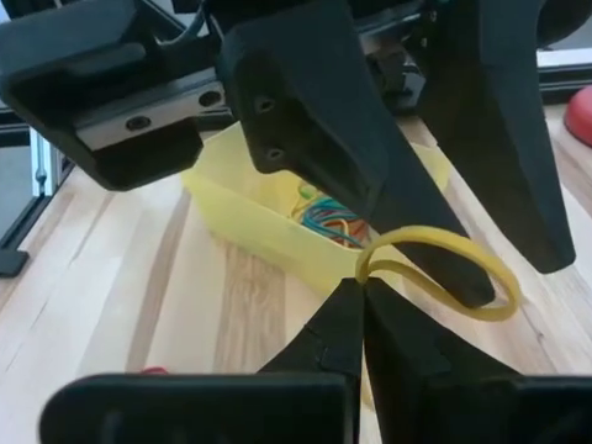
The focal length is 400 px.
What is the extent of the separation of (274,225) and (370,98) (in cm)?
18.6

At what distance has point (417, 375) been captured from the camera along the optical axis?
6.1cm

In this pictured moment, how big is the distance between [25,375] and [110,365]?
0.053 m

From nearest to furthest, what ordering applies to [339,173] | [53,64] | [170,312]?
[53,64], [339,173], [170,312]

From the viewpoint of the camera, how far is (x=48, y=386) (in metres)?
0.257

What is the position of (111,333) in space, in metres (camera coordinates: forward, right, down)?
(0.284, -0.126, 0.077)

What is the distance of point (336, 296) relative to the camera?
0.092 meters

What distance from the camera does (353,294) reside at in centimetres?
9.3

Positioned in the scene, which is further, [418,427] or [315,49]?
[315,49]

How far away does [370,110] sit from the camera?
92 millimetres

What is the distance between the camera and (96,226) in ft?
1.223

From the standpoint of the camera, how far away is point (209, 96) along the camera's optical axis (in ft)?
0.371

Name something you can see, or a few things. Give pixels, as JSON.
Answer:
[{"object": "yellow rubber band", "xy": [445, 264]}]

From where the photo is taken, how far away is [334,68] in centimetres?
9.0

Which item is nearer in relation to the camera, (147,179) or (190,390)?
(190,390)

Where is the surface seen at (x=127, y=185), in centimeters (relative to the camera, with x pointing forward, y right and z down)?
(13.2, -5.4, -1.2)

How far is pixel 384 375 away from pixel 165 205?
1.124 ft
